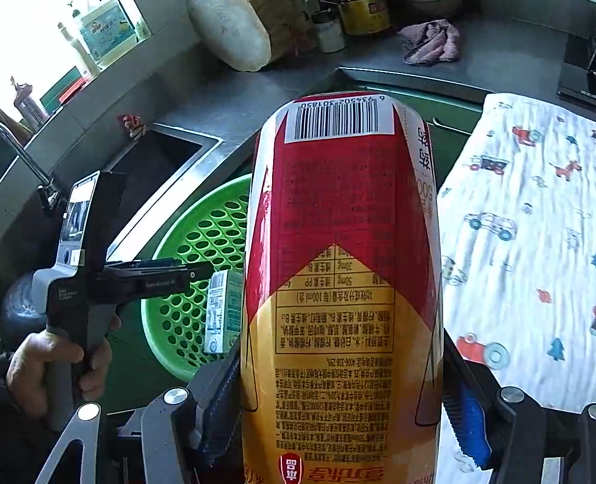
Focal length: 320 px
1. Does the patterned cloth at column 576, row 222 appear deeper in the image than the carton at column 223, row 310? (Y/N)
N
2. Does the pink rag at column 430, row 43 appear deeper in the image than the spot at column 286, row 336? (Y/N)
Y
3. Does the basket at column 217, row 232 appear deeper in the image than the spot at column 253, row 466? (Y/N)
Y
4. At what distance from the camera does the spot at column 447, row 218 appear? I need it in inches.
11.4 in, roughly.
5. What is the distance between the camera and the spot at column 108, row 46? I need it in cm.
That's 66.8 cm.
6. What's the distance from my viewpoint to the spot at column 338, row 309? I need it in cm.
Maybe 7.7 cm.
